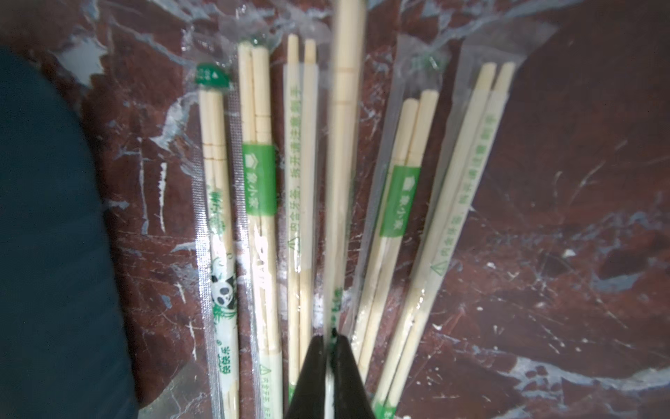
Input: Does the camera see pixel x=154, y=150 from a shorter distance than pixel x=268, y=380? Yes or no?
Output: yes
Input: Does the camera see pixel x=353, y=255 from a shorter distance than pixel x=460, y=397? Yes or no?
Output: yes
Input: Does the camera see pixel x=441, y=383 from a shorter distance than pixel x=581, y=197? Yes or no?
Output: no
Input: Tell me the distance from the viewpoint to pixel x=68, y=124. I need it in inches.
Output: 4
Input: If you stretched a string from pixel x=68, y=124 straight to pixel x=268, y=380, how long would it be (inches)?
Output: 6
